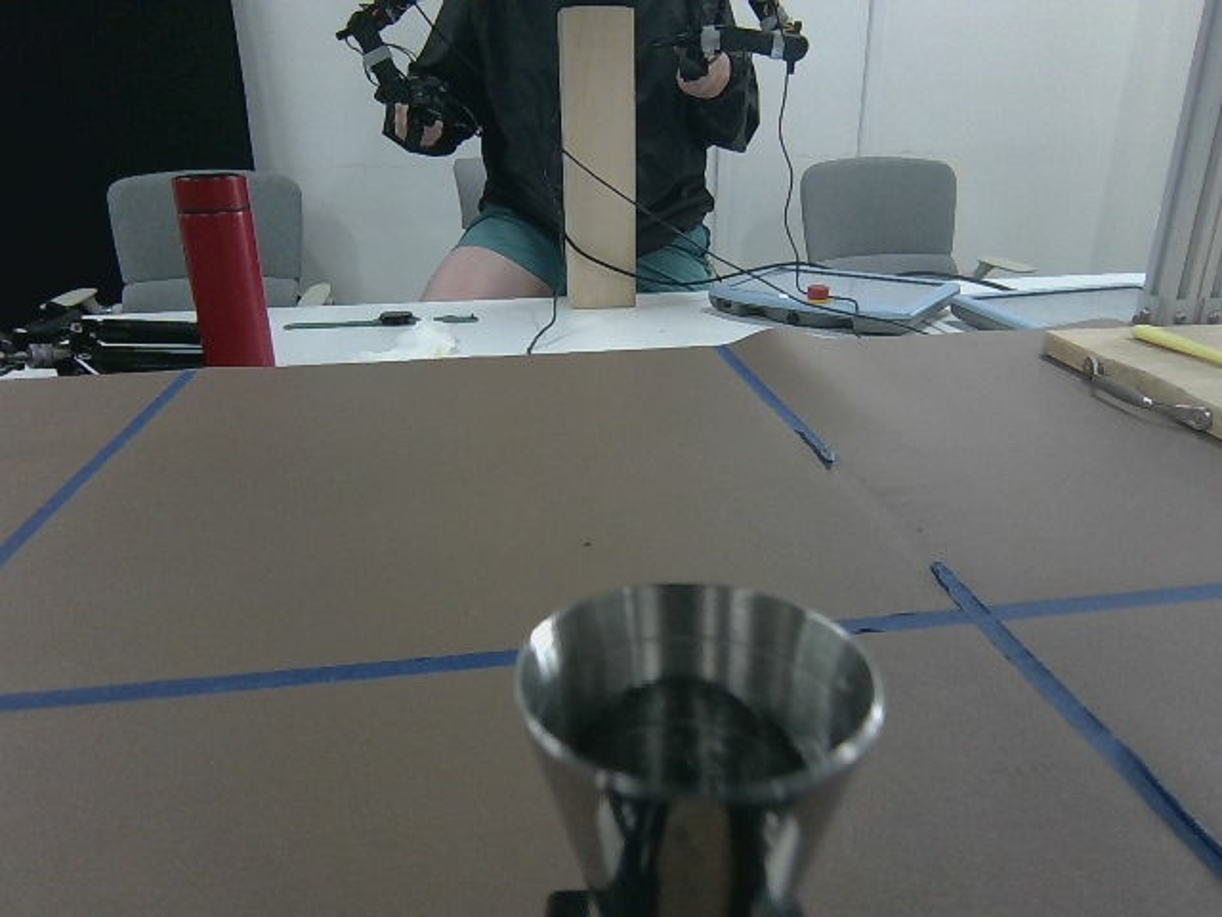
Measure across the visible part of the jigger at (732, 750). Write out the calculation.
Actual size ≈ 5.6 cm
Edge pixels: (535, 750), (865, 750)
Size in the image = 865 − 535 = 330 px
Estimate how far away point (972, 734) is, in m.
0.284
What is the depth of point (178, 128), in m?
2.122
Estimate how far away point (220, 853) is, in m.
0.244
